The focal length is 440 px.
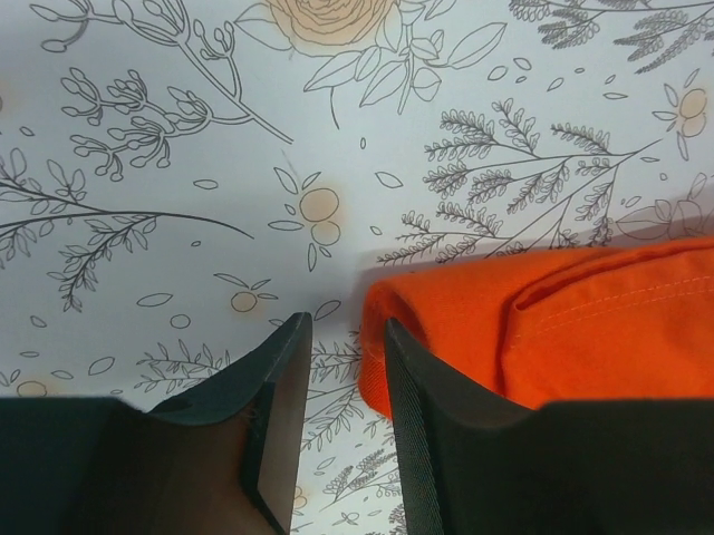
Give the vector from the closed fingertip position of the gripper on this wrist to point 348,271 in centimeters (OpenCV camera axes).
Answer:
(0.2, -1.8, 0.4)

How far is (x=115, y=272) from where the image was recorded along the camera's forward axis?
0.137 metres

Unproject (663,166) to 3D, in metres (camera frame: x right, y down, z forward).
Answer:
(0.118, -0.039, 0.162)

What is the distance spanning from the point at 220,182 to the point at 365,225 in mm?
49

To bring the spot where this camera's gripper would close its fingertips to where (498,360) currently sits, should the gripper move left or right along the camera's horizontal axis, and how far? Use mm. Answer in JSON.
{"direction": "right", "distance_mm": 57}

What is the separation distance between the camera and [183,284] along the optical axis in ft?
0.472

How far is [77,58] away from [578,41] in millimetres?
147

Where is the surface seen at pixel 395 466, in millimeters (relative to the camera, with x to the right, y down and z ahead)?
(11, 45, 100)

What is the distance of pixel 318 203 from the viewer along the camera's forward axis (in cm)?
14.2

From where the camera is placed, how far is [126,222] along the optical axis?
0.132 metres

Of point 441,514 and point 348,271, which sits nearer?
point 441,514

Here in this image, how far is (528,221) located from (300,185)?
0.277 feet

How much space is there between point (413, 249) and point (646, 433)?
0.125 meters

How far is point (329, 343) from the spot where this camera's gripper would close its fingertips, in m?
0.018

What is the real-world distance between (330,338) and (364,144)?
0.071m

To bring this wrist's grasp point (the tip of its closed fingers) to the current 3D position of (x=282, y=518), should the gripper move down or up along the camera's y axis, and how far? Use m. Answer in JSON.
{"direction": "down", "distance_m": 0.034}

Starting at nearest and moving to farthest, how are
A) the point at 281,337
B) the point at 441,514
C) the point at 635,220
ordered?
the point at 441,514
the point at 281,337
the point at 635,220

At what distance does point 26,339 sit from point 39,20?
0.311ft

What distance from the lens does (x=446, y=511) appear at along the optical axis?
6.1 cm

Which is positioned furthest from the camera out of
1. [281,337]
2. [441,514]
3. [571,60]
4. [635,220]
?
[635,220]

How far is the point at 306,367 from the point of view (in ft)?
0.430

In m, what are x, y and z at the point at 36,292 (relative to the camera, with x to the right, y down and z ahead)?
(-0.097, 0.007, 0.135)

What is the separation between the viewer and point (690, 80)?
0.493 ft

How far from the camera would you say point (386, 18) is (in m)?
0.124

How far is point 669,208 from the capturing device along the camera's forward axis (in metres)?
0.171

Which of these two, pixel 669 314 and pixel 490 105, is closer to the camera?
pixel 490 105

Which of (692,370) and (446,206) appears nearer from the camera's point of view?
(446,206)
